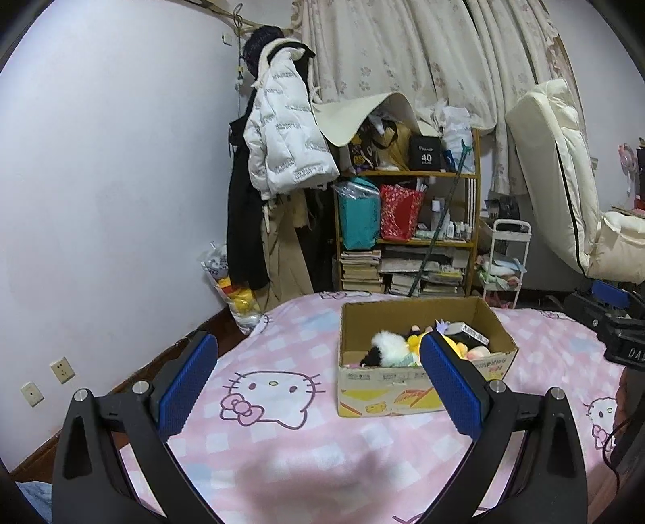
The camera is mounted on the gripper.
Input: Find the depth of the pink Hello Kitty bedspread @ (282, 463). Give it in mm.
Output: The depth is 233 millimetres.
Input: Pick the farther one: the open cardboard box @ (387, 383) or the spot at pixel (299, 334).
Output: The spot at pixel (299, 334) is further.
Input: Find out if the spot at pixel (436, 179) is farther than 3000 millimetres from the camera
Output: No.
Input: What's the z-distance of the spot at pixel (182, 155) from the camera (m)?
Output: 0.967 metres, roughly.
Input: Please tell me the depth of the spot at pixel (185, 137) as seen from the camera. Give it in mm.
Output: Roughly 965 millimetres.
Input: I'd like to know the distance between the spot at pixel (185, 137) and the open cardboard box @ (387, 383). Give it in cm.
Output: Straight line: 125.7 centimetres.
